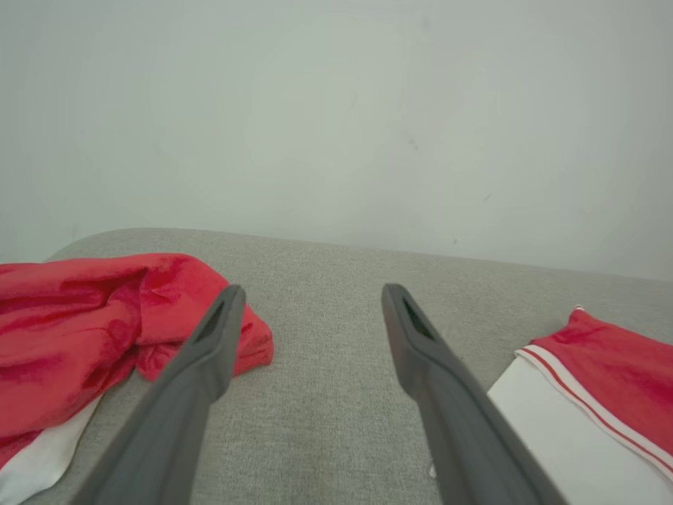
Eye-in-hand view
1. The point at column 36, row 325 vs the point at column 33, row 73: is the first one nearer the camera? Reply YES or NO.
YES
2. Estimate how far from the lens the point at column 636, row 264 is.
74.0 cm
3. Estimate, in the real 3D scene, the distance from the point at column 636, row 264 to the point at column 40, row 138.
116.0 cm
